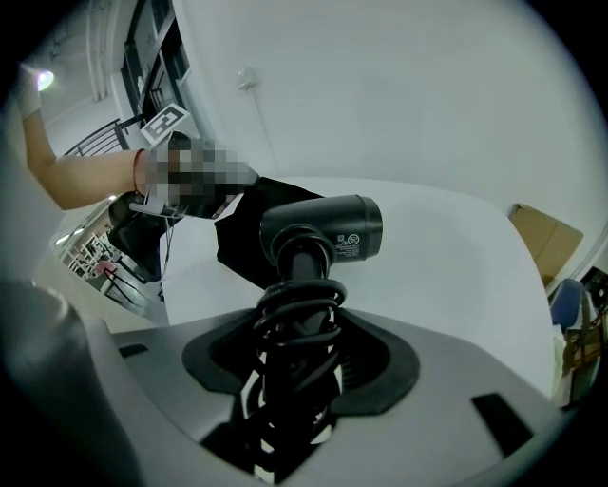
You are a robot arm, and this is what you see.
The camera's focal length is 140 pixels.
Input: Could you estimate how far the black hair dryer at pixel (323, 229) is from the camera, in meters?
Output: 0.12
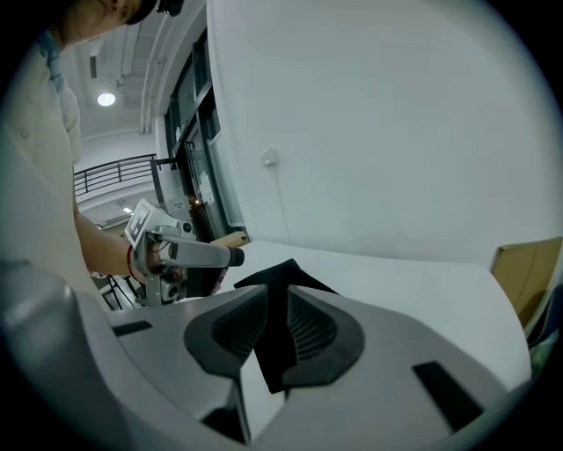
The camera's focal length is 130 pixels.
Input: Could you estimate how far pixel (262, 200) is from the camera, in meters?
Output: 0.86
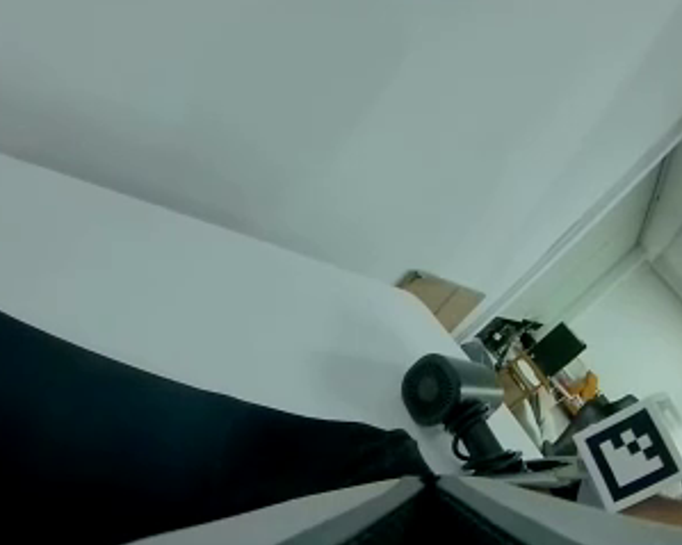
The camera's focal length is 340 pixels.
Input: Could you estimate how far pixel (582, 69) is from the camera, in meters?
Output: 0.62
